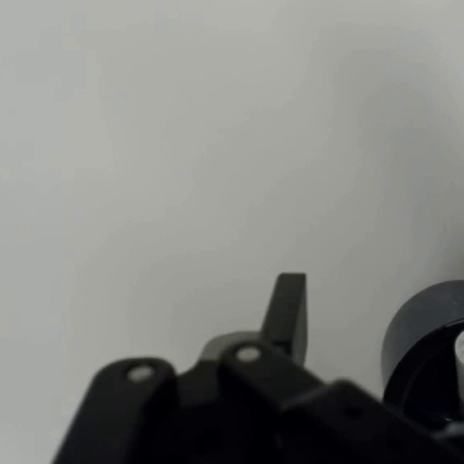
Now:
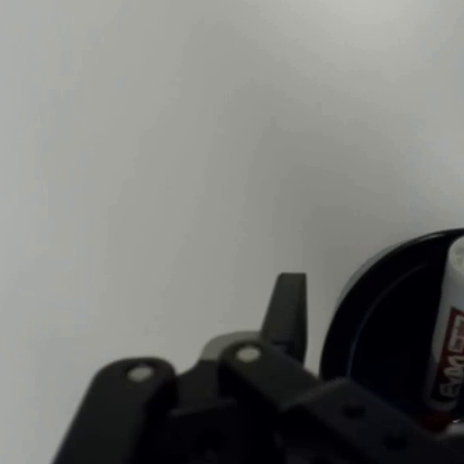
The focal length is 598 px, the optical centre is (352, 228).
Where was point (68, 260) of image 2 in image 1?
[169, 354]
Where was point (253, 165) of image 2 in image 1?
[292, 254]
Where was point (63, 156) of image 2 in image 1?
[145, 278]
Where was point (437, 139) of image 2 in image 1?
[434, 201]
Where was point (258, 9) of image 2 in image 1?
[266, 128]
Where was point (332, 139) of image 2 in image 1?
[349, 219]
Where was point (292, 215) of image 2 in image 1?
[331, 286]
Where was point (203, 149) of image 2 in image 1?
[250, 250]
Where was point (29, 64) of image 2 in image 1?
[100, 212]
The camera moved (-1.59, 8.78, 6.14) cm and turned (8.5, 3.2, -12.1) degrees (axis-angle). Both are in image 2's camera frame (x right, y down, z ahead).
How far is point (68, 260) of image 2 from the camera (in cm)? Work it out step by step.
Match in image 1: (169, 354)
Lens distortion: small
With the camera's turn undone = (169, 354) rotated by (-8.5, -3.2, 12.1) degrees = (90, 405)
Shift in y = 405 - 260 = 145 px
Pixels from centre = 405 - 228 = 177 px
Depth = (focal length * move down - pixels from centre * move ahead) / shift = (598 * 8.78 - 177 * 6.14) / 145 = (5250.44 - 1086.78) / 145 = 4163.66 / 145 = 28.7 cm
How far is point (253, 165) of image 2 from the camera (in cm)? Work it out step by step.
Match in image 1: (292, 254)
Lens distortion: small
With the camera's turn undone = (292, 254) rotated by (-8.5, -3.2, 12.1) degrees = (243, 327)
Shift in y = 327 - 165 = 162 px
Pixels from centre = 327 - 228 = 99 px
Depth = (focal length * move down - pixels from centre * move ahead) / shift = (598 * 8.78 - 99 * 6.14) / 162 = (5250.44 - 607.86) / 162 = 4642.58 / 162 = 28.7 cm
